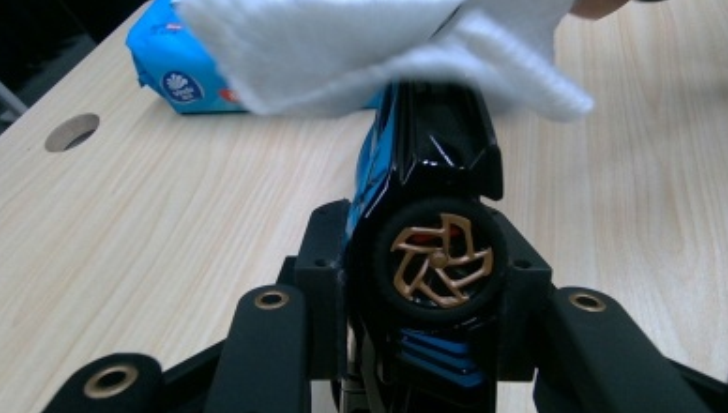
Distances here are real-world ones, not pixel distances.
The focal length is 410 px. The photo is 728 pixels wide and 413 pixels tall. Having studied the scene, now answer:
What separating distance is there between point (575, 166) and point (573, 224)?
42 mm

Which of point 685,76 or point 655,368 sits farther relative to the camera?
point 685,76

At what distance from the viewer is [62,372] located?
21.7cm

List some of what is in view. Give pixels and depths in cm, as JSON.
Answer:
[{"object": "black tyre", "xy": [438, 265], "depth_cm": 7.8}]

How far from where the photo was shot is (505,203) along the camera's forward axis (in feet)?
0.750

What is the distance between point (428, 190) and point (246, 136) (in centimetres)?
25.6

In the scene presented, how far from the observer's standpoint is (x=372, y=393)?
0.275ft

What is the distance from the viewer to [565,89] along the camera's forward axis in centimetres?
10.6

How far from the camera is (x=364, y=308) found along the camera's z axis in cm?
8.2

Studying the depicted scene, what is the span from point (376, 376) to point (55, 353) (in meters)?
0.229

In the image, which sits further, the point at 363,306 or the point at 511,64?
the point at 511,64

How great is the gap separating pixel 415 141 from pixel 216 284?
18.9 centimetres

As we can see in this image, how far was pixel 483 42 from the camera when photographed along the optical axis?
10.0 centimetres

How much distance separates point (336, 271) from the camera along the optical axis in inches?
3.04

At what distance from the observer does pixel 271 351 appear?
0.195 ft

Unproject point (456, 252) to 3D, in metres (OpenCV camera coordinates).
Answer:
(0.018, 0.009, 0.079)

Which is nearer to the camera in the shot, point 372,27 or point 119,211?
point 372,27

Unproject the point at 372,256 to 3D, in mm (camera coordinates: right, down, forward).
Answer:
(2, 10, 79)
